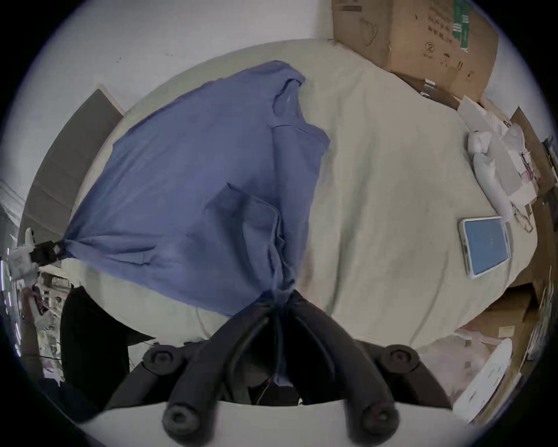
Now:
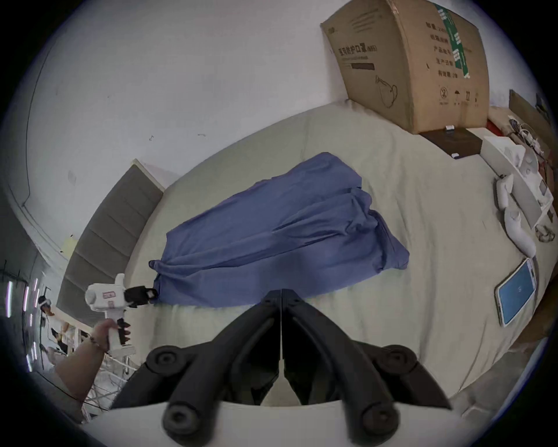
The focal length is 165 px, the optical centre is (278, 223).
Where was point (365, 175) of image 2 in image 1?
[311, 77]
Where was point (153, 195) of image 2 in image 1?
[112, 119]
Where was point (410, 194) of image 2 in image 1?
[357, 96]
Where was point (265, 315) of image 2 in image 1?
on the gripper
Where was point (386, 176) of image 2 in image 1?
[335, 81]
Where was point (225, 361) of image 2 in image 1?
on the gripper
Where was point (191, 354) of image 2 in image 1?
on the gripper
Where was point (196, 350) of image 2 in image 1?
on the gripper
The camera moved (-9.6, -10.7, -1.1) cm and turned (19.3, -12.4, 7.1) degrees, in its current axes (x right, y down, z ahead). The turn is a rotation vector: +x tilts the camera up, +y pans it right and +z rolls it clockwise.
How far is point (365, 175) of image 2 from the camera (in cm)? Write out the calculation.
Same point in image 1: (311, 77)
Lens distortion: too large to triangulate
Estimated depth ≈ 33.5 cm
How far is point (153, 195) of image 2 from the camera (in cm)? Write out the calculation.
Same point in image 1: (112, 119)
Lens distortion: too large to triangulate
Estimated depth ≈ 102.5 cm
